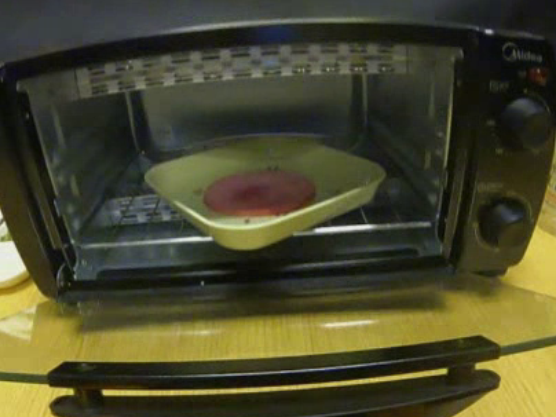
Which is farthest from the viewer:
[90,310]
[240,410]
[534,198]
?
[90,310]

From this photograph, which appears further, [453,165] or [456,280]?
[456,280]

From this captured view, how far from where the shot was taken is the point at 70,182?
0.856 ft

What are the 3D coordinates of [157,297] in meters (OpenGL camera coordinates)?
(-0.075, -0.064, -0.261)

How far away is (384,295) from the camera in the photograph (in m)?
0.279

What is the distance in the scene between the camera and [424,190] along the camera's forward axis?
27.7cm

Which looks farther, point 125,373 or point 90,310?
point 90,310

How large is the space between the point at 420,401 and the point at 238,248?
15.6 centimetres

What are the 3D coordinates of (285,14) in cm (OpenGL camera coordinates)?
(1.4, 28.3, -51.1)

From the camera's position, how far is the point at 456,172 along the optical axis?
239 mm

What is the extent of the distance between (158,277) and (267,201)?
0.087m

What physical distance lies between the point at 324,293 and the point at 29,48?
0.504 m

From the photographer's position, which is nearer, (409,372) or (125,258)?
(409,372)

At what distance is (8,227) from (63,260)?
0.044m

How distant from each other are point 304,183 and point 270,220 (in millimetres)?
59

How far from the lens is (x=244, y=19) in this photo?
50.7cm

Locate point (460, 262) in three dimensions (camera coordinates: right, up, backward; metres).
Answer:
(0.117, -0.037, -0.261)

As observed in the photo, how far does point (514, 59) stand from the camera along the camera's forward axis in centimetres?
19.9

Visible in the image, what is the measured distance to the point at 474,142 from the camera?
22.6 centimetres

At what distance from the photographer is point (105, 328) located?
0.259 m

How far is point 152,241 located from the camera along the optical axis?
26.6 centimetres

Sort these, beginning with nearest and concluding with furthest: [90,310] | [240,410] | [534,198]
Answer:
[240,410]
[534,198]
[90,310]

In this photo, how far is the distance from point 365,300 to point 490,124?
0.148m
